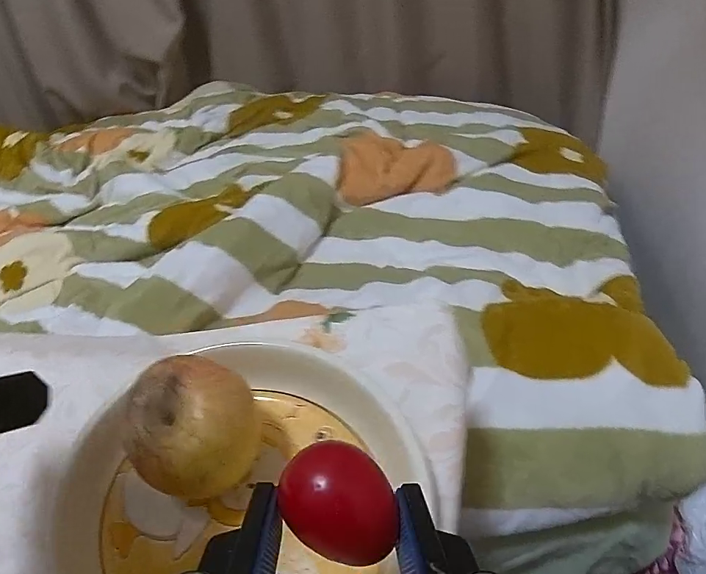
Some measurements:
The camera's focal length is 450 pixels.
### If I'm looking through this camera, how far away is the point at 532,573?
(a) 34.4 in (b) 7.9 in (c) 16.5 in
c

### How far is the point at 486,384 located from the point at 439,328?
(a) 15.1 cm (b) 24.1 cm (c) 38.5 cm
a

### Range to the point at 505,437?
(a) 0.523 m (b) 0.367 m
b

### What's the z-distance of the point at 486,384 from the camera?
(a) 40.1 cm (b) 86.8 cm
a

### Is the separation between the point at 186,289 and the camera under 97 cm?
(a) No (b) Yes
b

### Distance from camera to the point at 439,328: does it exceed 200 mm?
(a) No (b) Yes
b

